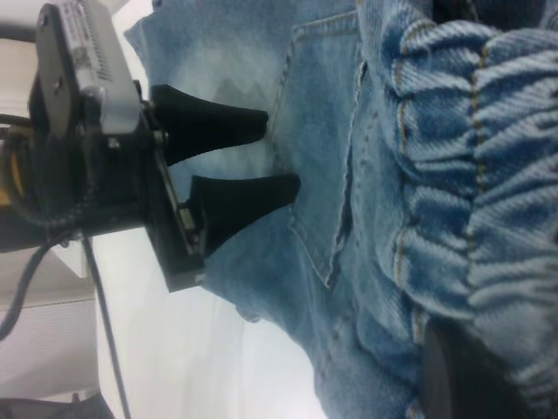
Pixel (17,19) has a depth from the camera of 92.6 centimeters.
The depth at pixel (159,237) is 25.3 centimeters.
Along the camera's viewing axis, pixel (280,342) is 40.3 centimeters out.
